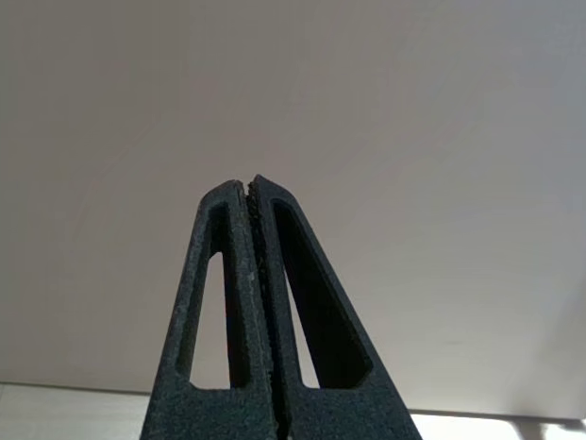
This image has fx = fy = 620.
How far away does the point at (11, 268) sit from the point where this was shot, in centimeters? 75.0 centimeters
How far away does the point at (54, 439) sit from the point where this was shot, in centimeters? 85.7 centimeters
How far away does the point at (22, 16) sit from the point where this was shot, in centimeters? 53.9 centimeters
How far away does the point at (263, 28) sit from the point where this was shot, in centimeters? 55.9 centimeters
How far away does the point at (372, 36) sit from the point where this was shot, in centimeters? 56.8 centimeters
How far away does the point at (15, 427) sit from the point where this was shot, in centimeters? 86.5 centimeters
